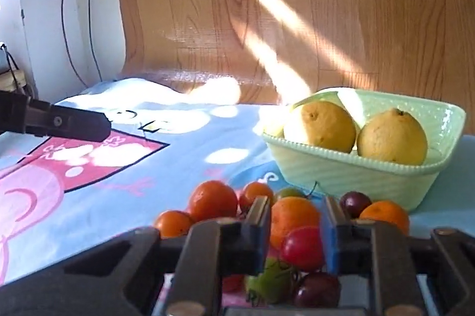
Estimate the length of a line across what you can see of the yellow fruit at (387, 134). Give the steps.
Real span ≈ 6.1 cm
Endpoints: (361, 130), (427, 141)
Apparent span = sqrt((427 - 361)^2 + (141 - 130)^2) = 67 px
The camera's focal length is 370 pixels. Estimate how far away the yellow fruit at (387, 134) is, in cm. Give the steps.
Depth = focal length * real span / apparent span = 370 * 6.1 / 67 = 33.7 cm
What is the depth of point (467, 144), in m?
0.41
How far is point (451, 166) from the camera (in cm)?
35.9
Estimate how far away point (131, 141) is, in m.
0.44
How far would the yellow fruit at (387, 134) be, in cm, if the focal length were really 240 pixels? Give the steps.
Depth = focal length * real span / apparent span = 240 * 6.1 / 67 = 21.9 cm
